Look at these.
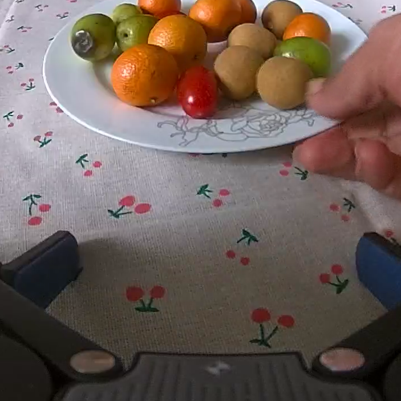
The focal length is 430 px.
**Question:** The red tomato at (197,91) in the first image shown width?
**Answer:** 0.020m.

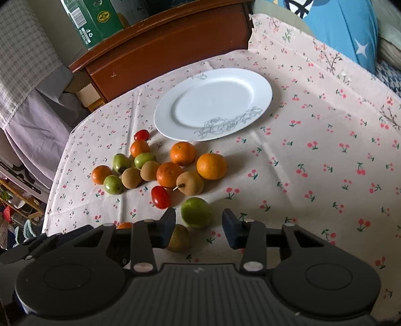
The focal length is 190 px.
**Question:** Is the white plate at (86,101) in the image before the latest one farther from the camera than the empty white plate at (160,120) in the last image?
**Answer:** No.

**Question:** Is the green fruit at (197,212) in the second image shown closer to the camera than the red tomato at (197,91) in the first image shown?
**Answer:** Yes.

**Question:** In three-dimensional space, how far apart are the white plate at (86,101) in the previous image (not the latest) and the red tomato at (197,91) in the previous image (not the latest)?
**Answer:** 0.058m.

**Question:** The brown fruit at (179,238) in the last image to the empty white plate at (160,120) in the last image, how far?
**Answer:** 0.207m.

